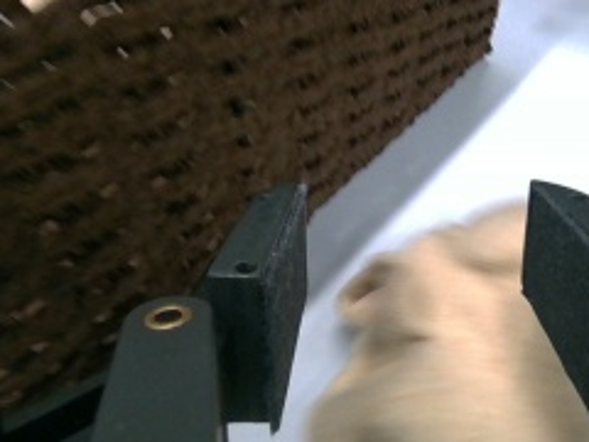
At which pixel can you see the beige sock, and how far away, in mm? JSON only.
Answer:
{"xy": [455, 389], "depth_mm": 149}

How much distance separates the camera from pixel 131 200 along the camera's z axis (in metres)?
0.132

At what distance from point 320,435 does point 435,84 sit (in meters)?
0.170

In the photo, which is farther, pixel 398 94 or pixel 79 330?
pixel 398 94

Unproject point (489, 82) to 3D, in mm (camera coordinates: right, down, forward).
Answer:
(107, -76, 278)

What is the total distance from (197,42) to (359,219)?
111 mm

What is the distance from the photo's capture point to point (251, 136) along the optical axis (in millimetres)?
155

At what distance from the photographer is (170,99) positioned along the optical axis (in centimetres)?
12.5

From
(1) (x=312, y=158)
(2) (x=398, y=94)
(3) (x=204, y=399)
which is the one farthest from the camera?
(2) (x=398, y=94)

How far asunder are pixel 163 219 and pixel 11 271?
0.037 meters

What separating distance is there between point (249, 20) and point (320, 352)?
10.5 centimetres

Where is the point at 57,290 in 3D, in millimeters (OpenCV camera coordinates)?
(-53, 16, 129)

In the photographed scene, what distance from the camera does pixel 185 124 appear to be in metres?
0.132

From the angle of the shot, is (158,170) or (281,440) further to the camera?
(281,440)

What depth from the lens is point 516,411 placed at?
0.143 m

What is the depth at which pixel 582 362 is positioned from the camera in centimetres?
7.7

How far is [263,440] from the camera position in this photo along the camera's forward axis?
15.9 cm

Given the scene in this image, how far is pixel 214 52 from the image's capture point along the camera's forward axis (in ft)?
0.418
